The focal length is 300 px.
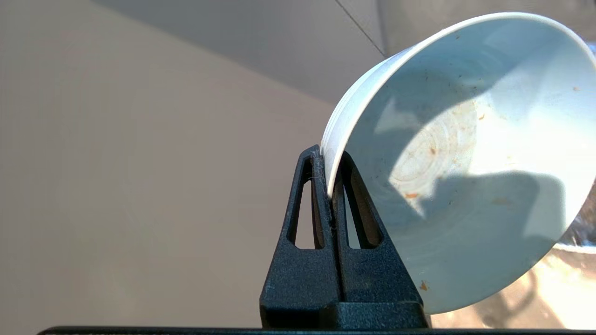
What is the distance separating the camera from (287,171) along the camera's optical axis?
30.9cm

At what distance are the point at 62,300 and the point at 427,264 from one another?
0.626 feet

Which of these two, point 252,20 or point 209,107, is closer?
point 209,107

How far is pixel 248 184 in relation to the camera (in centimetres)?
26.0

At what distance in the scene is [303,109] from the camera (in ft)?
1.171

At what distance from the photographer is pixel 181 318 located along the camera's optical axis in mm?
188

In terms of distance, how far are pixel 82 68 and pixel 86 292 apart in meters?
0.123

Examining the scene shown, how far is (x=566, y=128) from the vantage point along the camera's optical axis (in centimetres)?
15.0

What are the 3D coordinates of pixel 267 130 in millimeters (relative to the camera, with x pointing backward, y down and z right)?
(-295, -40, -29)

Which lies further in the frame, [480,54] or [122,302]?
[122,302]

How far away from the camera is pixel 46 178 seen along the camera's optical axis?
0.147 meters

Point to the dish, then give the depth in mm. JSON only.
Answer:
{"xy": [466, 153], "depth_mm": 178}

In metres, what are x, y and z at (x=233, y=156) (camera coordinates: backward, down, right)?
(-0.252, -0.013, -0.053)

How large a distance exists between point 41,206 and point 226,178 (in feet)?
0.392

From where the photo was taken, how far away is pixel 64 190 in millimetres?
152

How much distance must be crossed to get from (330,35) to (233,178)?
31.9 cm

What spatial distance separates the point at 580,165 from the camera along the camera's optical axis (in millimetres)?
152

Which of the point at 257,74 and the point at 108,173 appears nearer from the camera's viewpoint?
the point at 108,173
